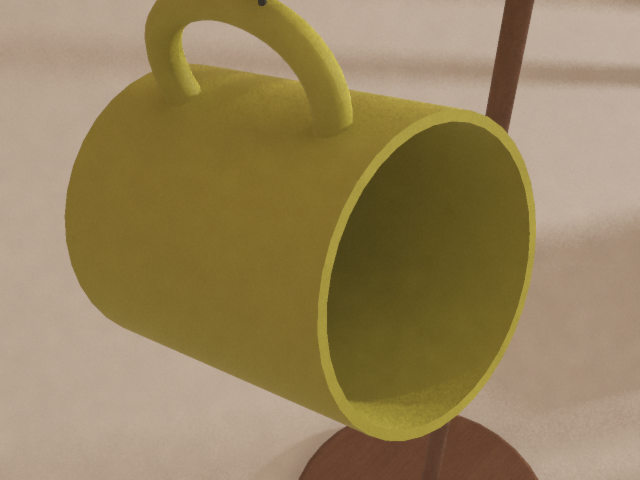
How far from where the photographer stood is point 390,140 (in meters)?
0.27

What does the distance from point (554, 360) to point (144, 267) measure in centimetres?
51.7

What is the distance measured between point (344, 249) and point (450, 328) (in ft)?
0.17

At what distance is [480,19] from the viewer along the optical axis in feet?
3.27

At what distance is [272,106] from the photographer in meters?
0.30

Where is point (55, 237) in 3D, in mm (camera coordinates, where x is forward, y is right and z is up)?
(840, -189, 2)

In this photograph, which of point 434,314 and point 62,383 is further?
point 62,383

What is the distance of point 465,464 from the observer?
71.5 centimetres

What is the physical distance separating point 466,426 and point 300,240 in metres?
0.49

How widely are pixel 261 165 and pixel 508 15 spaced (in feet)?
0.47

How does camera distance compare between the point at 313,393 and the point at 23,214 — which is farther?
the point at 23,214

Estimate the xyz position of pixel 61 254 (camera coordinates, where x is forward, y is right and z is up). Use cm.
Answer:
(83.1, -18.3, -1.0)

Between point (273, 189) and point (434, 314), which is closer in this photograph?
point (273, 189)

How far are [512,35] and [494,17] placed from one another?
0.62 meters

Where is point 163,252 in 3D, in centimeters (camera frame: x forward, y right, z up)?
(30.4, -4.0, -0.3)

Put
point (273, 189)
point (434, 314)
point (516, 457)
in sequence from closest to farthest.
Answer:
point (273, 189), point (434, 314), point (516, 457)

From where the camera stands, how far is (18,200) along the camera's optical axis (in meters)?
0.86

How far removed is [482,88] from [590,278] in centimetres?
20.0

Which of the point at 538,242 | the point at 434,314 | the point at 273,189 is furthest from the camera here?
the point at 538,242

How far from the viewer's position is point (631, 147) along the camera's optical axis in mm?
906

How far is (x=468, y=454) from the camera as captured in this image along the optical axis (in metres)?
0.72

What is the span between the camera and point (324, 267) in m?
0.27

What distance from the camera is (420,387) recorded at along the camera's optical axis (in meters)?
0.32
